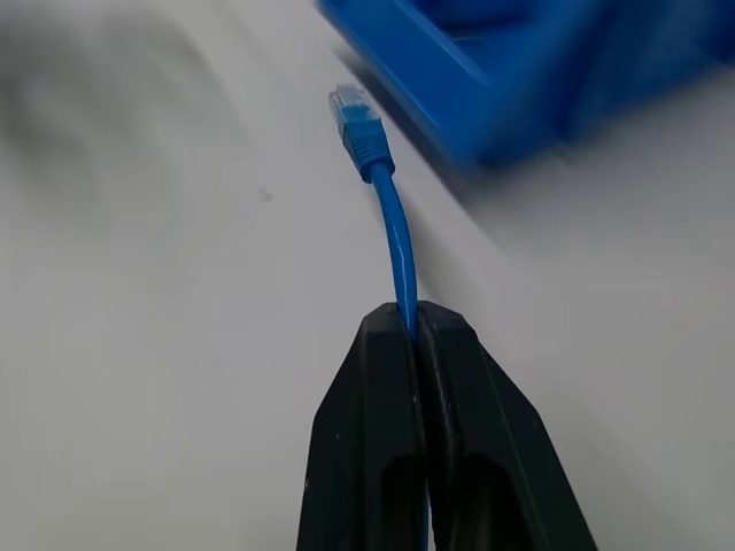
Query: So how far away from us is the spot at (187, 68) in this picture?
Result: 236mm
Query: The spot at (484, 108) — depth?
Result: 151mm
Query: What distance is the spot at (396, 209) from the camera at?
Result: 105mm
Query: What's the z-distance of the spot at (458, 347) from the camera?
Result: 73mm
Query: how far away is the spot at (431, 226) from the camera in this shot
Result: 172mm
